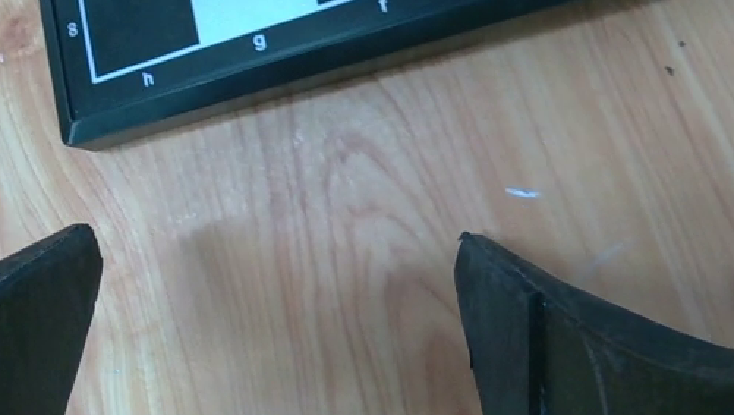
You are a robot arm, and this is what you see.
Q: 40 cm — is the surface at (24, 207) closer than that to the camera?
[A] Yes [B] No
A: A
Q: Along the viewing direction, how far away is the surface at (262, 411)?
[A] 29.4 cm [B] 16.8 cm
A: B
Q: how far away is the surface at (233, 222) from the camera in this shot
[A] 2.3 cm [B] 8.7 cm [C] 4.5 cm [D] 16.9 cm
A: D
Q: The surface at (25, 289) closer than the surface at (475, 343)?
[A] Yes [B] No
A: A
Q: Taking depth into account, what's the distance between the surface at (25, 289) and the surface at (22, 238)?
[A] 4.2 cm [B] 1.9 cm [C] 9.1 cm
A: C
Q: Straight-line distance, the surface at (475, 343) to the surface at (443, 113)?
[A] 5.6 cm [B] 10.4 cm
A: A
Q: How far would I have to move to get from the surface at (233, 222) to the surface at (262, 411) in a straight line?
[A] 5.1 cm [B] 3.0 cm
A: A
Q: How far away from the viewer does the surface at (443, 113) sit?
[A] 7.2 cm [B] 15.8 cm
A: B
